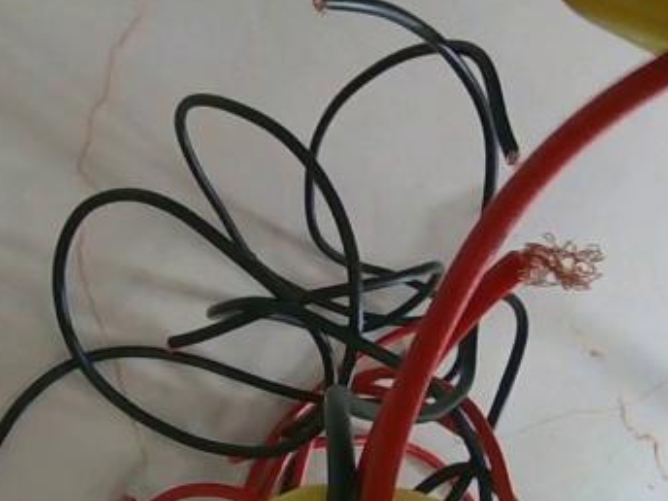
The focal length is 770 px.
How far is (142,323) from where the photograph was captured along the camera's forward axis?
0.217 meters

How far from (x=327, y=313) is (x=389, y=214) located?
4.7 centimetres

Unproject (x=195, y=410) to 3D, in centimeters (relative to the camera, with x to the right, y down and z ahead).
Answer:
(-3.9, 4.5, 21.5)

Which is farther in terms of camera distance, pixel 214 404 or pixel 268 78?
pixel 268 78

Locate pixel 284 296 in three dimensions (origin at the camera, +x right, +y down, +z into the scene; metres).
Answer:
(-0.015, 0.014, 0.237)

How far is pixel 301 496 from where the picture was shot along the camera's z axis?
89 mm

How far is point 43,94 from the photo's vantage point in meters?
0.229

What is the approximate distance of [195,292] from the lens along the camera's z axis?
22.7cm

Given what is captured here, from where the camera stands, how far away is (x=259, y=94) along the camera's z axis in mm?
263

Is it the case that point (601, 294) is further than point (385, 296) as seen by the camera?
Yes

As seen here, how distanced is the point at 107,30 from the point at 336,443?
19.7 cm

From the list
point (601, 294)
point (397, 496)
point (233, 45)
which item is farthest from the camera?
point (601, 294)

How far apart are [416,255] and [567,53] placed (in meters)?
0.144

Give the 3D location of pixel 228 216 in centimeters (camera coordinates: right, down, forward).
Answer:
(-3.3, -1.1, 23.9)

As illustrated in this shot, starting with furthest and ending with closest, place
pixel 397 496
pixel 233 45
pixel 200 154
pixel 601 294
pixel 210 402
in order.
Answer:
pixel 601 294 > pixel 233 45 > pixel 200 154 > pixel 210 402 > pixel 397 496

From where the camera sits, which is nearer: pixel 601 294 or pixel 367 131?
pixel 367 131

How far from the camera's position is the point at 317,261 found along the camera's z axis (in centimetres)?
24.9

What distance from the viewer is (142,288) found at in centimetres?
22.0

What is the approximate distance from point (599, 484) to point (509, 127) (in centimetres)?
14.0

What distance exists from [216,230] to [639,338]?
0.580 feet

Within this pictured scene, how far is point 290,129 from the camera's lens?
0.264m

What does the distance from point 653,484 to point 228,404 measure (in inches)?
6.50

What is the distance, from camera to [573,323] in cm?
29.0
